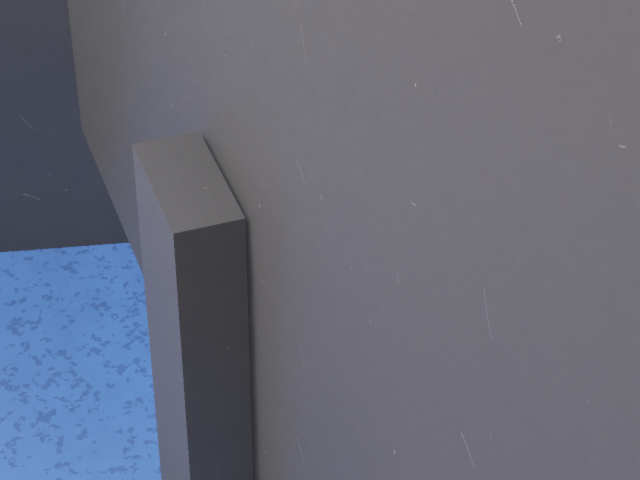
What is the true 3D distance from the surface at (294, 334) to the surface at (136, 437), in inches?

13.8 inches

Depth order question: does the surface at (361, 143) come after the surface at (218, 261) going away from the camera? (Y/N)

N

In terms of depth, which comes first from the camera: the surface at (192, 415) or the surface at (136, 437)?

the surface at (192, 415)

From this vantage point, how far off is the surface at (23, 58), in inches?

About 32.9 inches from the camera.

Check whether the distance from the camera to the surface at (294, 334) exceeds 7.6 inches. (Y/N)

Y

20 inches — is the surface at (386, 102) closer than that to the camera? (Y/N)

Y

